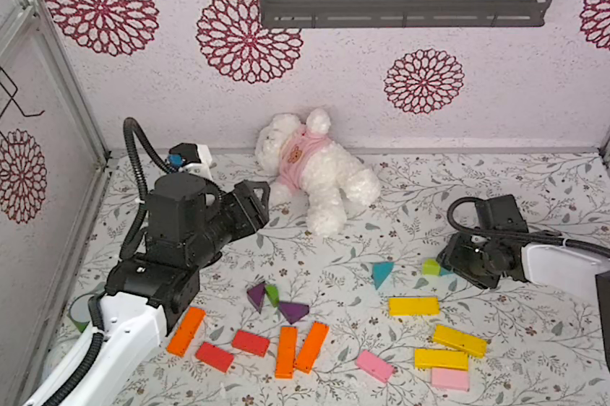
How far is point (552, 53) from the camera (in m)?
1.09
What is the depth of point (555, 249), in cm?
68.6
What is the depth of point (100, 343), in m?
0.50
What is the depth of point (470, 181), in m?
1.19
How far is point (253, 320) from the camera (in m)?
0.98
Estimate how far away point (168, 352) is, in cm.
92.9
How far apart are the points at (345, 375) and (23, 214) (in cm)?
65.3
